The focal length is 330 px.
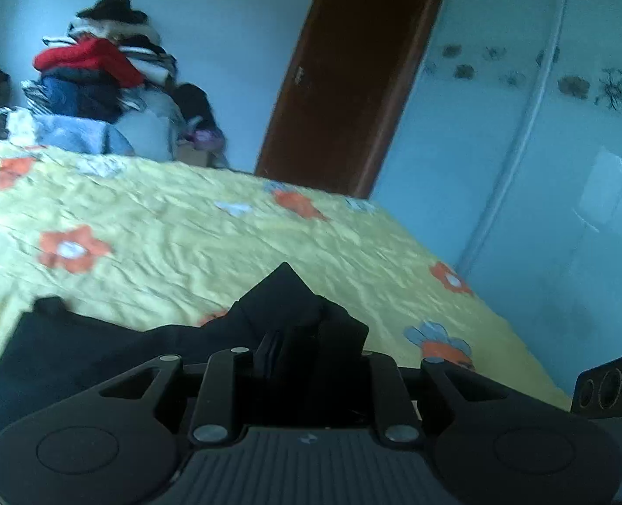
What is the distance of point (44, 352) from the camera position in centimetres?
16.1

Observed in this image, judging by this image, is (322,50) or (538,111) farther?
(322,50)

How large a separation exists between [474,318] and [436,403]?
444mm

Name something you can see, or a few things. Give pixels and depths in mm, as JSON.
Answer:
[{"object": "brown door", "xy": [347, 79], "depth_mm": 2258}, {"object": "glossy flowered wardrobe", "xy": [552, 166], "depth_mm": 720}]

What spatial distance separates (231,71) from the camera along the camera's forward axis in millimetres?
2070

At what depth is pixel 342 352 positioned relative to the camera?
0.095 metres

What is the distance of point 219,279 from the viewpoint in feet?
1.152

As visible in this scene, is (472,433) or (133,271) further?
(133,271)

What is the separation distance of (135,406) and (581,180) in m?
0.984

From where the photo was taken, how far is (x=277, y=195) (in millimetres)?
644

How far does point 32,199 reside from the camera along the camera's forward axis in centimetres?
34.5

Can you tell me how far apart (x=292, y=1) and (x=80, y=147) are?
206.7 cm

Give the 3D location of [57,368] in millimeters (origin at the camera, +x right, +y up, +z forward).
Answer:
(-170, -76, 158)

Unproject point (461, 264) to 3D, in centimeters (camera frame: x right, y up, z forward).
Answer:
(50.9, -3.7, 101.9)

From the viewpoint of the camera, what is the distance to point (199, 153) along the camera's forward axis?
199.5 centimetres

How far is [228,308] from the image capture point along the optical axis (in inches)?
12.39

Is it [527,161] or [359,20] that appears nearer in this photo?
[527,161]

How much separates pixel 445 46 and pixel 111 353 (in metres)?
1.648
